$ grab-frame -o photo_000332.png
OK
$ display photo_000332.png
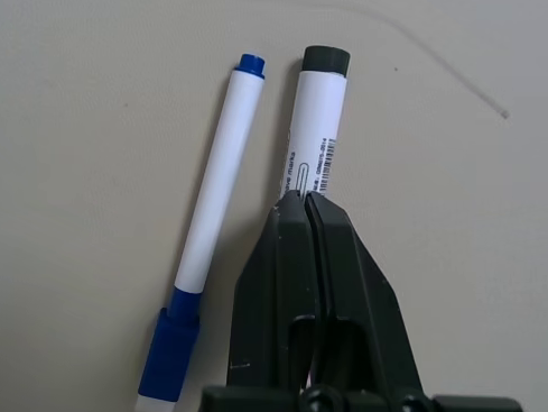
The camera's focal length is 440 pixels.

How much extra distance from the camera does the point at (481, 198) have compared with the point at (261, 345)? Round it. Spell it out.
Three inches.
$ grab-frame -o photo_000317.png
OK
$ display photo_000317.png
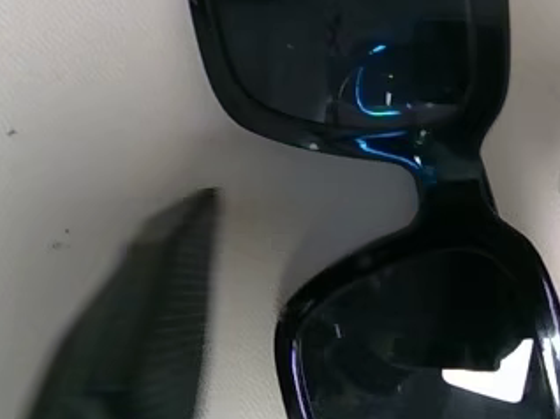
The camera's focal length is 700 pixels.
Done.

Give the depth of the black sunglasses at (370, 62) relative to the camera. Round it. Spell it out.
Four inches.
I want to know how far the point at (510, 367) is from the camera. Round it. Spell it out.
Four inches.
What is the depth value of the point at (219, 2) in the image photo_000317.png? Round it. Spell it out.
Five inches.
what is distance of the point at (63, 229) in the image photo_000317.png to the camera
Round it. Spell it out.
Five inches.
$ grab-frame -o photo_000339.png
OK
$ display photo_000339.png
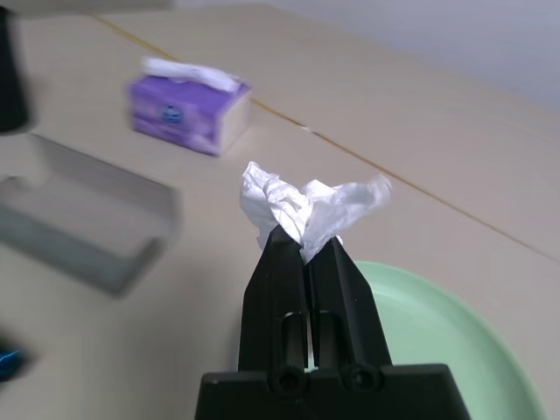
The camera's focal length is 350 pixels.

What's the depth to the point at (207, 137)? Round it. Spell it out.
Fifteen inches.
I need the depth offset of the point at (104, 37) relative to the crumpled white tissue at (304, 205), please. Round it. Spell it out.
Nineteen inches.
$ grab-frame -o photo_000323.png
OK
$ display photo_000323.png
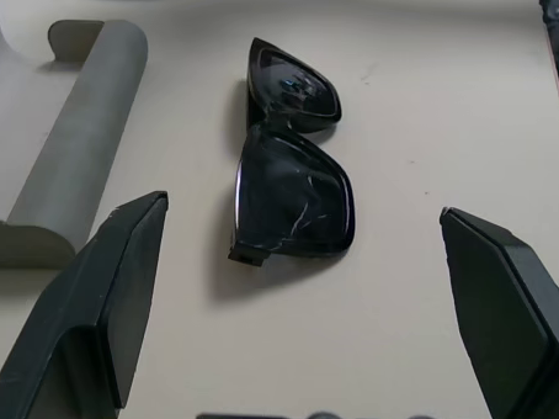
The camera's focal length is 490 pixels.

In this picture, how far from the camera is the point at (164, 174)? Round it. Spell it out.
Nine inches.
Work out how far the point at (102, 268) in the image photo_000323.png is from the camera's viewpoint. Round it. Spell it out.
Four inches.
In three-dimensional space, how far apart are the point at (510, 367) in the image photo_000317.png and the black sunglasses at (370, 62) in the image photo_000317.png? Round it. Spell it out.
Two inches.
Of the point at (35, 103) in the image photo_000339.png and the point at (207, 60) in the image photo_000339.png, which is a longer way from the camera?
The point at (207, 60) in the image photo_000339.png.
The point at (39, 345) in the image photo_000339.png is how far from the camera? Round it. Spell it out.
Nine inches.
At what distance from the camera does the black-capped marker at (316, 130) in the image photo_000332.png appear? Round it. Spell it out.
Five inches.
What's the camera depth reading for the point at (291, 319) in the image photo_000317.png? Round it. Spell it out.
Five inches.
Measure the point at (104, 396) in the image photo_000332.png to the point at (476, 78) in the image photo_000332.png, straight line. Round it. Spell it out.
Six inches.
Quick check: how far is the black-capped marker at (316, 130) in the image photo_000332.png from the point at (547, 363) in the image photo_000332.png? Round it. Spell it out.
Five inches.
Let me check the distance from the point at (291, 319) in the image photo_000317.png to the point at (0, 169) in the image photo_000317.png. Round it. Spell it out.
Two inches.
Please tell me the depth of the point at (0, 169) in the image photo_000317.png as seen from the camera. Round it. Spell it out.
Five inches.
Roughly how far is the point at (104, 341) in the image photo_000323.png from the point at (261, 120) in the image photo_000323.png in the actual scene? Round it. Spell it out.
Six inches.
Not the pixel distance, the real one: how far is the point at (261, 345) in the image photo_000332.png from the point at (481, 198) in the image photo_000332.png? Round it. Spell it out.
Four inches.
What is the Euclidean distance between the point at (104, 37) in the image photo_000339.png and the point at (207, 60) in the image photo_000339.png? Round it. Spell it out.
Seven inches.
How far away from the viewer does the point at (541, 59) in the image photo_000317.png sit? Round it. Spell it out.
Five inches.
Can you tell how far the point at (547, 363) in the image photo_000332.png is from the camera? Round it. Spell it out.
Six inches.
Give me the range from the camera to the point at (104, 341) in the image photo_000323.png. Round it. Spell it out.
Three inches.
